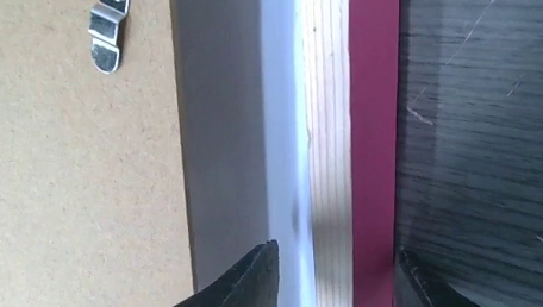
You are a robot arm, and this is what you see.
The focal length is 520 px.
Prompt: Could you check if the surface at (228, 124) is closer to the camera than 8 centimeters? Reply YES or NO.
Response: NO

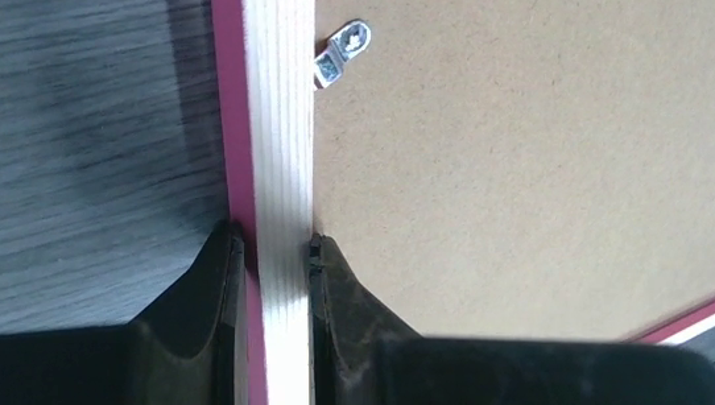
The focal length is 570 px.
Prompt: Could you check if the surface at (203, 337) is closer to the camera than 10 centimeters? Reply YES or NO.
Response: YES

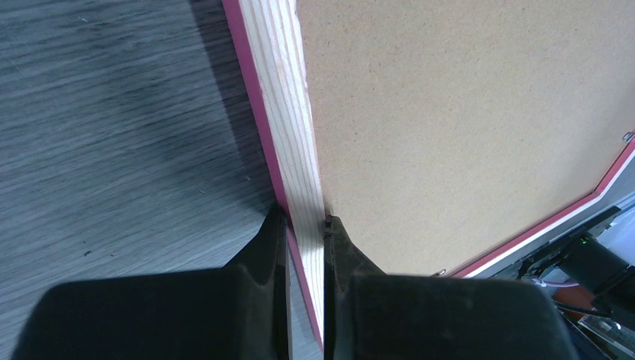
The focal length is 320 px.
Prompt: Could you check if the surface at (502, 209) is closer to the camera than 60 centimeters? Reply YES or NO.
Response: YES

